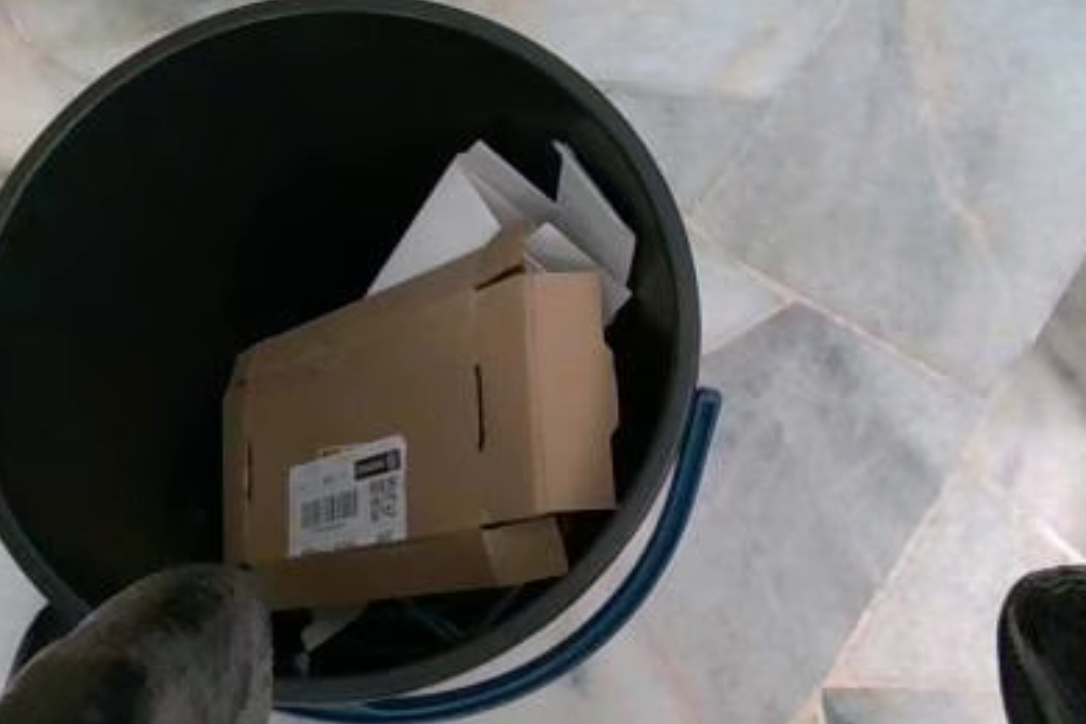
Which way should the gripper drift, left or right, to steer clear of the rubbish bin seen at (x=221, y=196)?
Right.
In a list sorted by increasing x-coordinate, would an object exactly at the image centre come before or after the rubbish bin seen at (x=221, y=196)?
After.
